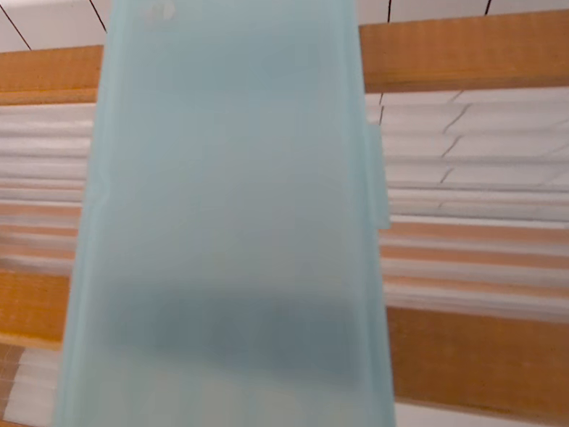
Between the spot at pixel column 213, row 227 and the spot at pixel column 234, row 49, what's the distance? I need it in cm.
4.7

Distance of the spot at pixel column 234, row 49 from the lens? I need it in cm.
12.6

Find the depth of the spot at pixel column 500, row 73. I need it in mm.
145

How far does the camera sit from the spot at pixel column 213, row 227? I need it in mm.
106

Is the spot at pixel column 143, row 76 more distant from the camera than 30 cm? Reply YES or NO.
NO

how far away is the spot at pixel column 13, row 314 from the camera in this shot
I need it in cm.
13.2

